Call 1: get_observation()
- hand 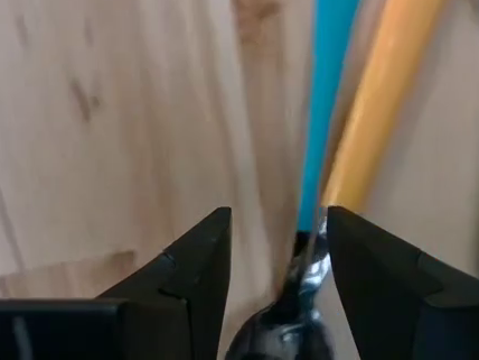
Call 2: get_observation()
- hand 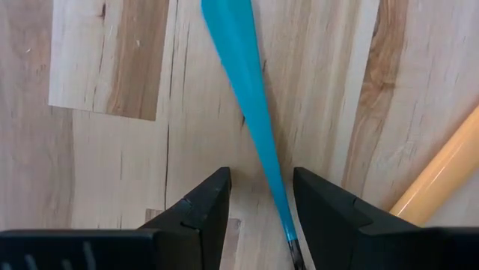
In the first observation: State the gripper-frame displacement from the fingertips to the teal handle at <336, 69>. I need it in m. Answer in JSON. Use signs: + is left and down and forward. {"left_m": -0.019, "down_m": -0.043, "forward_m": 0.027}
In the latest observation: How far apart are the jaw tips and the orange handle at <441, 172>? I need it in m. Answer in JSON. {"estimate_m": 0.081}
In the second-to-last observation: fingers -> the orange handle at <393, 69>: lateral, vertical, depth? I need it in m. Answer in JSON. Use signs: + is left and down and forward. {"left_m": -0.037, "down_m": -0.043, "forward_m": 0.026}
